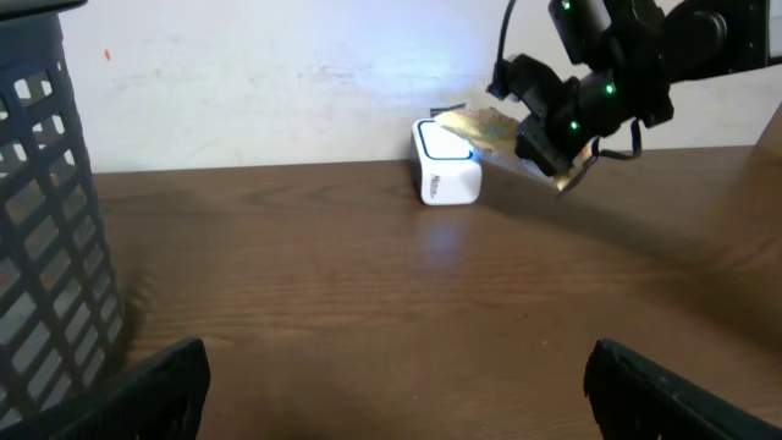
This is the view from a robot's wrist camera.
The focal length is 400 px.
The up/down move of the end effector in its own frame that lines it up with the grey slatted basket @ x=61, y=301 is 0.08 m down.
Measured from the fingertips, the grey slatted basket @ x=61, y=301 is 0.25 m away.
